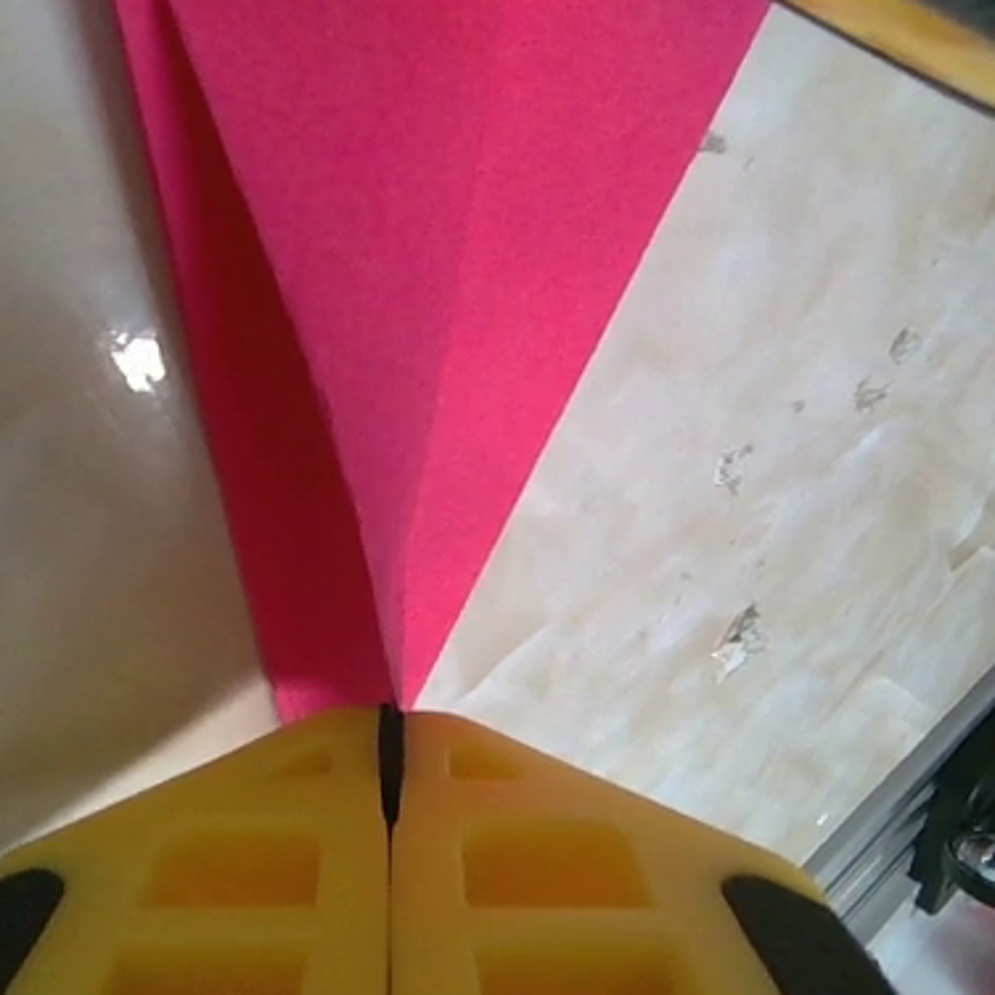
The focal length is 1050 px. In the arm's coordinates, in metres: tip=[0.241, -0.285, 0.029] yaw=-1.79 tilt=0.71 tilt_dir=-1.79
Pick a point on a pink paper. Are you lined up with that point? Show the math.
Pink paper: at (464, 78)
Spot straight below the gripper: (310, 691)
Error right in the image ≈ 0.016 m
Error up in the image ≈ 0.057 m
Image right, in the arm's axes = (cos(yaw), sin(yaw)) = (cos(-1.79), sin(-1.79)) = (-0.217, -0.976)
Image up, in the arm's axes = (-sin(yaw), cos(yaw)) = (0.976, -0.217)
Move = error right × image right + error up × image up = 0.016 × (-0.217, -0.976) + 0.057 × (0.976, -0.217) = (0.052, -0.028) m
New position = tip + move = (0.241, -0.285) + (0.052, -0.028) = (0.293, -0.313) m
Length of the move = √(0.052² + (-0.028)²) = 0.059 m
Lined up (within 0.02 m)? 0.059 ≥ 0.02, so no
